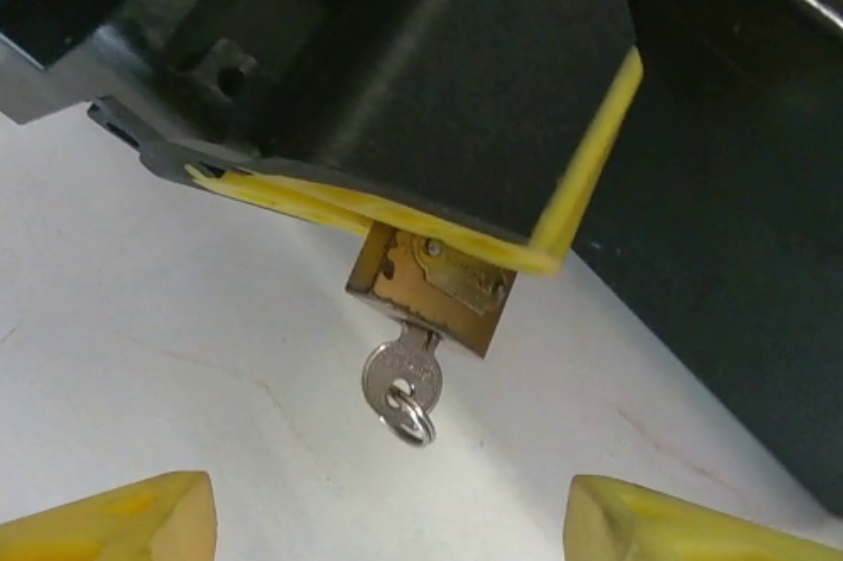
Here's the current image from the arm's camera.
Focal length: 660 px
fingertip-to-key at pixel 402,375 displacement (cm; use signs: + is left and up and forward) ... [0, 0, 3]
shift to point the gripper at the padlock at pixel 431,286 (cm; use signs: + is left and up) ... [-1, 2]
